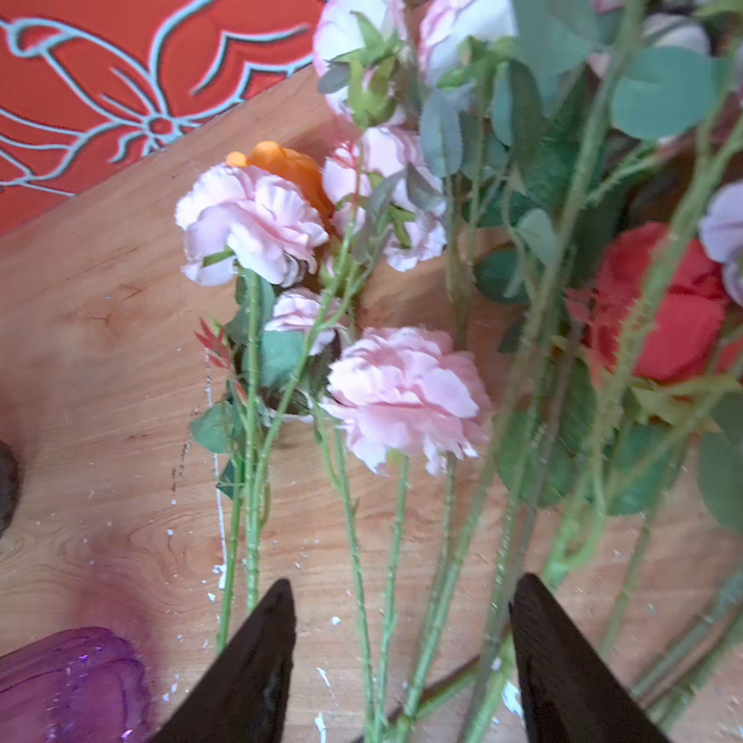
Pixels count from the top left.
Between the purple vase at (64,690) and the pink bloom at (406,400), what's the distance? Use a full sentence. The 3D distance between the purple vase at (64,690) and the pink bloom at (406,400) comes to 252 mm.
At what distance from the camera does the purple vase at (64,690) appear? Tell me briefly. The purple vase at (64,690) sits 231 mm from the camera.
I'm about to grab the pink bloom at (406,400). How wide is it? Tell me briefly. In reality, the pink bloom at (406,400) is 69 mm wide.
Please report the distance between the lens and the pink bloom at (406,400). Tell me briefly. The depth of the pink bloom at (406,400) is 175 mm.
